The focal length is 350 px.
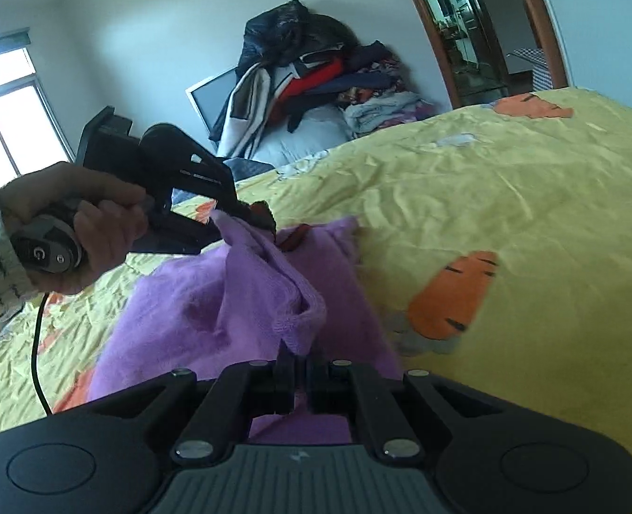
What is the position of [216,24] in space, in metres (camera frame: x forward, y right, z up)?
(2.029, -0.679, 1.650)

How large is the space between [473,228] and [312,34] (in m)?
1.81

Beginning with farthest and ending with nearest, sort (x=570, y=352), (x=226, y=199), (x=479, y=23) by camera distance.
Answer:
(x=479, y=23), (x=226, y=199), (x=570, y=352)

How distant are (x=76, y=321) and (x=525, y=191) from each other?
0.61 meters

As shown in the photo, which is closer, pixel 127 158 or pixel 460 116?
pixel 127 158

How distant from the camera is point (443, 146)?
1.370 feet

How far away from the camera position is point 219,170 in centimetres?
28.0

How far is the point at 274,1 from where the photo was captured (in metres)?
1.87

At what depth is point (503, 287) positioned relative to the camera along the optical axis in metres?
0.19

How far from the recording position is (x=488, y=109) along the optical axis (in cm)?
49.1

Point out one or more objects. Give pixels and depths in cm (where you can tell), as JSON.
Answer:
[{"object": "bedspread", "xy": [514, 193], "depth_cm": 26.7}, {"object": "doorway", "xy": [467, 27], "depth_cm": 318.1}, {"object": "garment", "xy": [208, 305]}, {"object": "black cable", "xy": [34, 348]}]

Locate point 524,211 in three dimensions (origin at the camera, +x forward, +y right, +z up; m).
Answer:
(0.242, 0.165, 0.036)

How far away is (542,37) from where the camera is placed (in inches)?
34.30

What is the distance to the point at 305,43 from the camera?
64.15 inches

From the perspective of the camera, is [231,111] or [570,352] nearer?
[570,352]

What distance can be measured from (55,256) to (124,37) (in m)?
3.05

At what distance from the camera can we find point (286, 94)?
1.78 m

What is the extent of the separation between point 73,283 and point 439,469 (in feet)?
0.73
